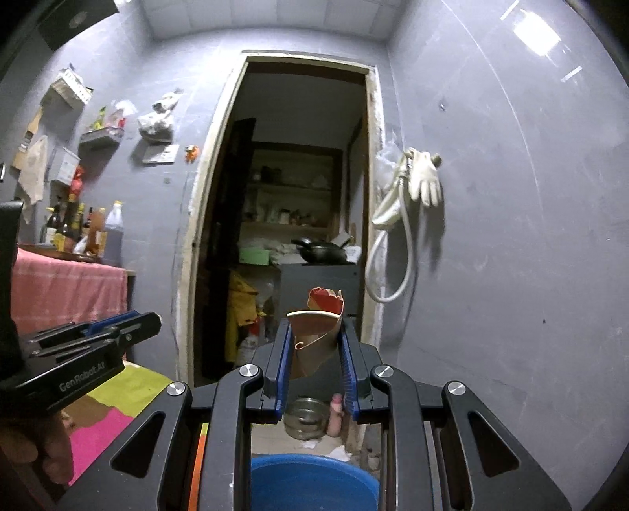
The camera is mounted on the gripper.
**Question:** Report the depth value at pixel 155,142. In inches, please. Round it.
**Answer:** 31

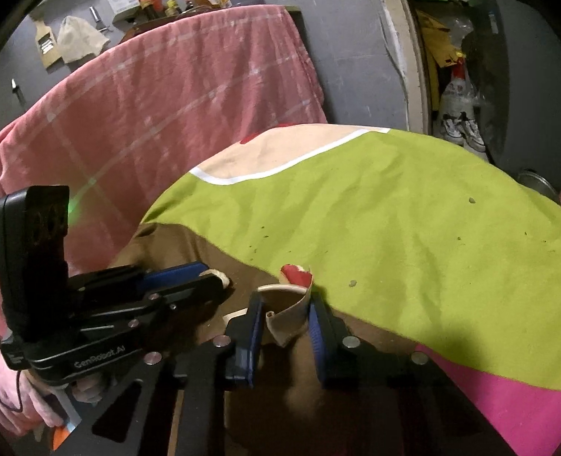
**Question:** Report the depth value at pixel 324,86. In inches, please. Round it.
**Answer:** 20

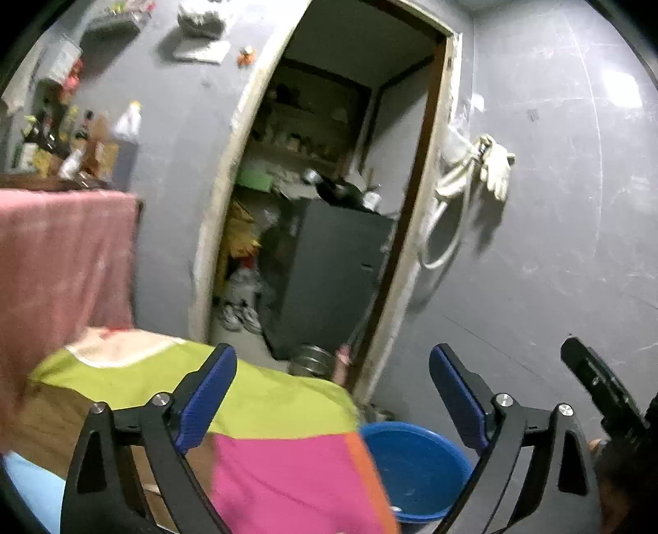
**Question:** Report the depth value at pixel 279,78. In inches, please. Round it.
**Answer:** 62

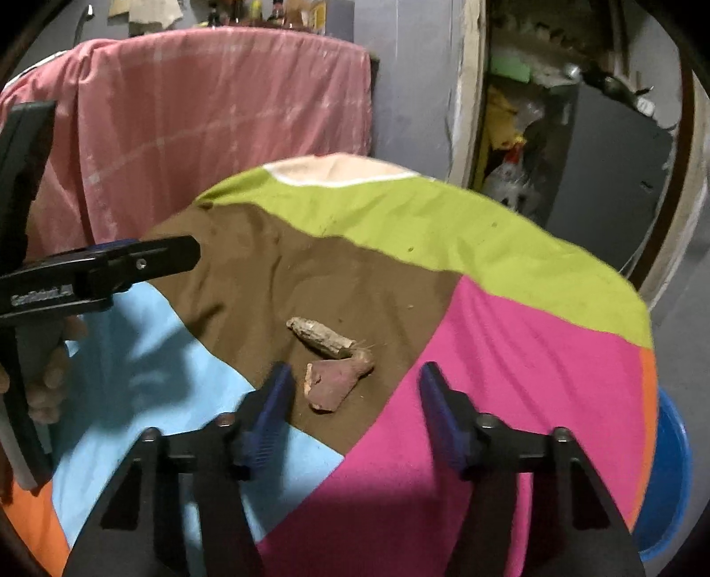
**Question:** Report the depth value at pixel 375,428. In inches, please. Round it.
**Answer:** 4

